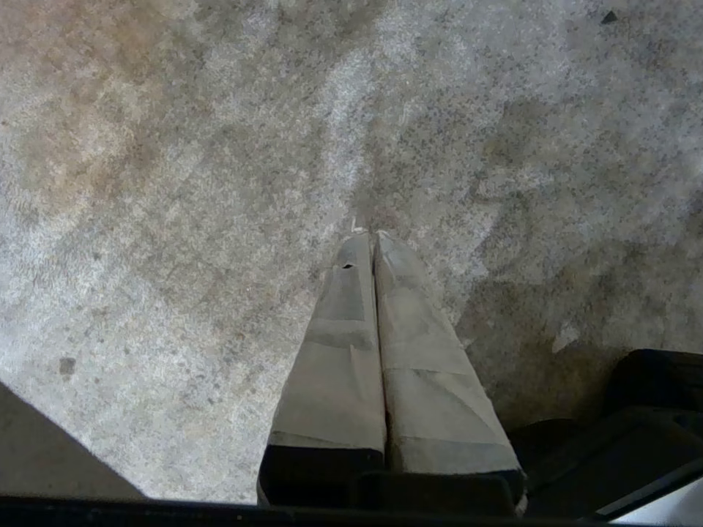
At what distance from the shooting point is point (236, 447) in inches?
21.44

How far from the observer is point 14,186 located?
48.3 centimetres

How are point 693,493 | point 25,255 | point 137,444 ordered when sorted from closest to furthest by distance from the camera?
point 693,493
point 25,255
point 137,444

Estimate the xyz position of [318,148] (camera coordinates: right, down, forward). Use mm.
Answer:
(-34, -118, 486)

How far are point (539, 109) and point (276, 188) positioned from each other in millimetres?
277

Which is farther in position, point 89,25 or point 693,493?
point 89,25

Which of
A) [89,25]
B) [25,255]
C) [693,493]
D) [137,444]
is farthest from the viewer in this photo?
[137,444]

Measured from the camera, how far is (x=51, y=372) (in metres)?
0.522

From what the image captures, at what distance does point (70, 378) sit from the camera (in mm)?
523

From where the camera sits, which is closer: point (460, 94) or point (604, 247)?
point (460, 94)

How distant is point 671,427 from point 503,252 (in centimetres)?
23.0

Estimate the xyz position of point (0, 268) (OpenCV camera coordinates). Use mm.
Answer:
(-390, 5, 499)

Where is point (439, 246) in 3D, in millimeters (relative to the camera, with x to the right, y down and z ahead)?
(92, -18, 510)

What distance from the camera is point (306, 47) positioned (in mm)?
467

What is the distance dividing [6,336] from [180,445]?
0.235 m

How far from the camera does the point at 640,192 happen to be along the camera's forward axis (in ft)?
1.652

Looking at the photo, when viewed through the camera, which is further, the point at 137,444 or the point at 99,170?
the point at 137,444

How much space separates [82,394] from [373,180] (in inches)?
16.23

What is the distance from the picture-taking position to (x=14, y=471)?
1.778 feet

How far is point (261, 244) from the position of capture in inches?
19.77

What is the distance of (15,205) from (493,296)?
52.6 cm

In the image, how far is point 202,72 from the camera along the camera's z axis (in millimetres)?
468

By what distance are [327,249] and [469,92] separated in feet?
0.698
